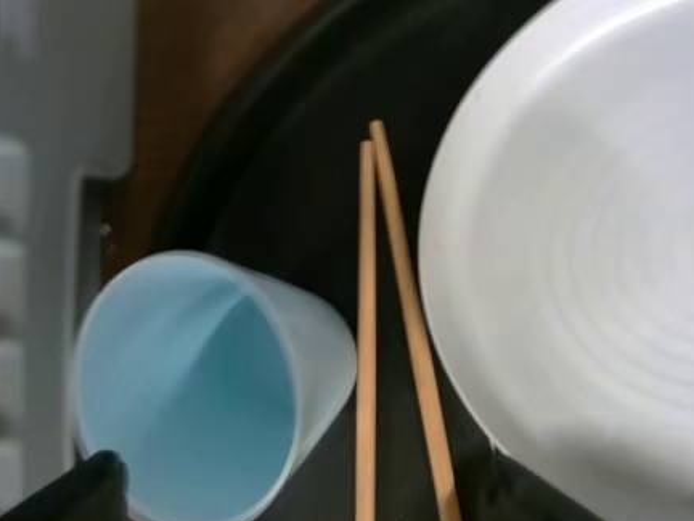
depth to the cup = 19.7cm
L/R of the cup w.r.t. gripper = left
